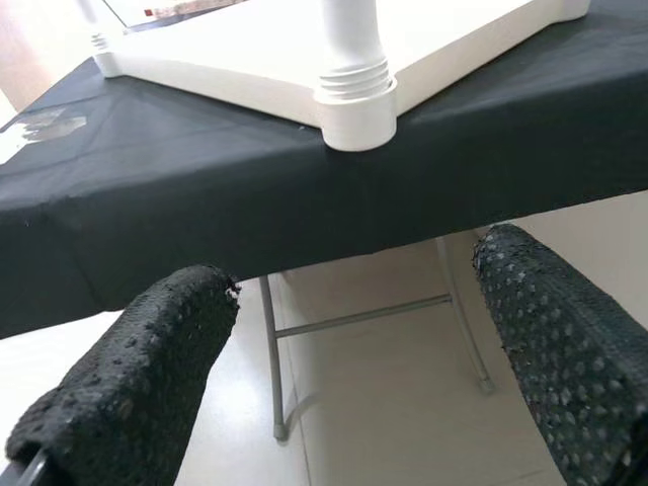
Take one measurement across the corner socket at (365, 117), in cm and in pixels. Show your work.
Physical span ~ 4.7 cm
Edge pixels: (321, 125), (396, 112)
Span in the image = sqrt((396 - 321)**2 + (125 - 112)**2) = 76 px
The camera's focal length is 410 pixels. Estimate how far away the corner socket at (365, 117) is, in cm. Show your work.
Depth = focal length * physical span / span in the image = 410 * 4.7 / 76 = 25.4 cm
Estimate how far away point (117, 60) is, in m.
0.558
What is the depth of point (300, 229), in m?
0.283
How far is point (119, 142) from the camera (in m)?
0.346
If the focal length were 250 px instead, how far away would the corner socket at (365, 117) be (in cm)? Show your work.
Depth = focal length * physical span / span in the image = 250 * 4.7 / 76 = 15.5 cm
